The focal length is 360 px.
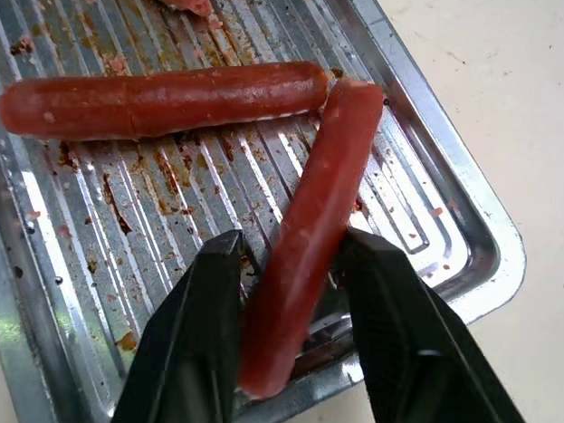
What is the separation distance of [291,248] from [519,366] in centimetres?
8.3

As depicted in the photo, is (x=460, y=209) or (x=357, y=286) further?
(x=460, y=209)

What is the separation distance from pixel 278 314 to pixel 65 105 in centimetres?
8.4

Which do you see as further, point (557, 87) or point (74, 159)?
point (557, 87)

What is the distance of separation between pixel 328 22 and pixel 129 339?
0.13 m

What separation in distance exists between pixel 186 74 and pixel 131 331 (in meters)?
0.08

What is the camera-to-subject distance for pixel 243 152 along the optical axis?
0.12 m

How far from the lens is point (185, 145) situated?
0.401 feet

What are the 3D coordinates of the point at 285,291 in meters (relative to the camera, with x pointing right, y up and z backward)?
(0.001, -0.021, -0.095)

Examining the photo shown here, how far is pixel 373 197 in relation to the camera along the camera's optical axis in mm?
122

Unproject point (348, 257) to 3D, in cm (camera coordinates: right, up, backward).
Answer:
(1.7, -1.2, -9.1)

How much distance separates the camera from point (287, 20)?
14.3 cm

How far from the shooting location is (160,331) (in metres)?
0.06

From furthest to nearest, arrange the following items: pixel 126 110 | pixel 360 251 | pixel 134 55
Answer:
1. pixel 134 55
2. pixel 126 110
3. pixel 360 251

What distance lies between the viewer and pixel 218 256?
8.0 cm

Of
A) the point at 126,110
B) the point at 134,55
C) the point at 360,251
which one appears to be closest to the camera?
the point at 360,251

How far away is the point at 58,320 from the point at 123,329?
1.9 centimetres

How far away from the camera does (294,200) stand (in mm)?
105

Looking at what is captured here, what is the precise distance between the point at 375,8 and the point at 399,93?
3.7 centimetres

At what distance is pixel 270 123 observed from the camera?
0.417 feet

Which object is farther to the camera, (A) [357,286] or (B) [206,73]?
(B) [206,73]

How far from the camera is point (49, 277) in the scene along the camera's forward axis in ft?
0.35

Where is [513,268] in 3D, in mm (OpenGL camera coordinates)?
(72, -18, -111)
